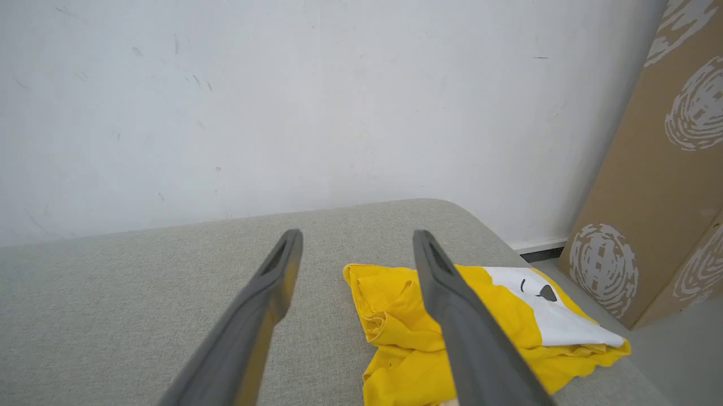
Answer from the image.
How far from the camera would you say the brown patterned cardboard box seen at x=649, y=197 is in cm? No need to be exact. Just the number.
57
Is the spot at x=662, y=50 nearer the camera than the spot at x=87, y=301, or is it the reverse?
spot at x=87, y=301
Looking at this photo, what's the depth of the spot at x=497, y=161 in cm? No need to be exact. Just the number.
67
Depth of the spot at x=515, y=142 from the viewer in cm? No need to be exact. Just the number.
65
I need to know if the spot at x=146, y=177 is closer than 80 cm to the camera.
Yes
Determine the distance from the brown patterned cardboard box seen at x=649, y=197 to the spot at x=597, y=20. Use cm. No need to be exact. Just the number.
39
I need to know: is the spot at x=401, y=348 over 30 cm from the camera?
No
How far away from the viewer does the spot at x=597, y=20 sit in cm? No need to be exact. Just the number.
54
